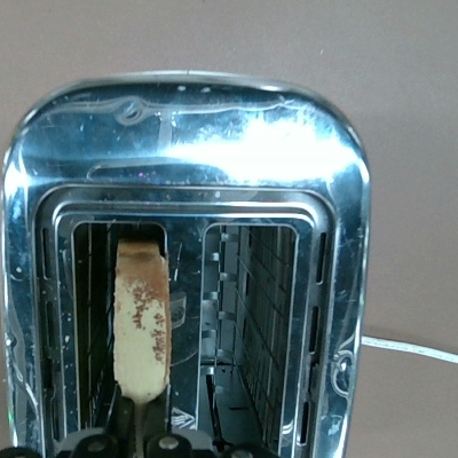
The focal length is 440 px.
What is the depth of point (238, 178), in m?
0.169
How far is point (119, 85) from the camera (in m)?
0.167
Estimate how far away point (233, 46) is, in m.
0.326
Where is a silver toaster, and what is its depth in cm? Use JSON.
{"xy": [239, 172], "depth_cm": 16.8}
